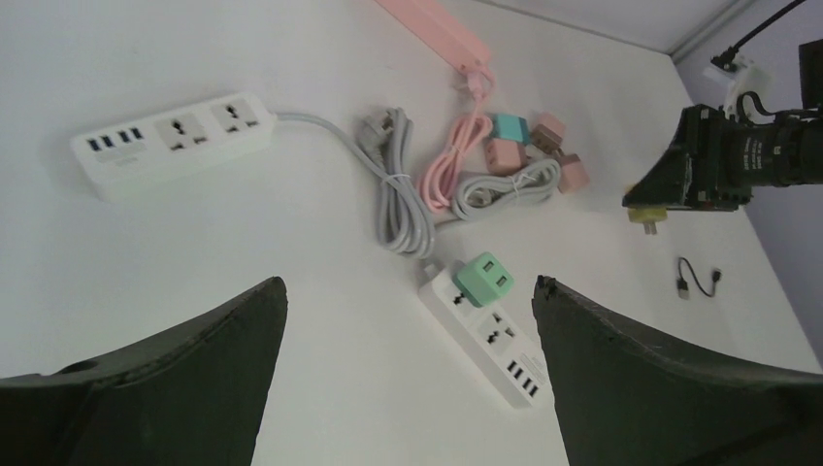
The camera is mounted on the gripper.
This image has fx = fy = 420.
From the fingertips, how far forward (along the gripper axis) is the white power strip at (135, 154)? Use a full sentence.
Along the tool axis, the white power strip at (135, 154) sits beyond the tool tip by 184 mm.

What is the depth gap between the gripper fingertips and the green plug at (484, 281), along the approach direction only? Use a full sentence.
The along-axis distance from the fingertips to the green plug at (484, 281) works out to 121 mm.

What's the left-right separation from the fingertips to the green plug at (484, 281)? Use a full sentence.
With respect to the gripper tips, the lateral displacement of the green plug at (484, 281) is 65 mm right.

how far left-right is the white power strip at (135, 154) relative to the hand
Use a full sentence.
The left/right gap between the gripper fingers and the white power strip at (135, 154) measures 225 mm left.

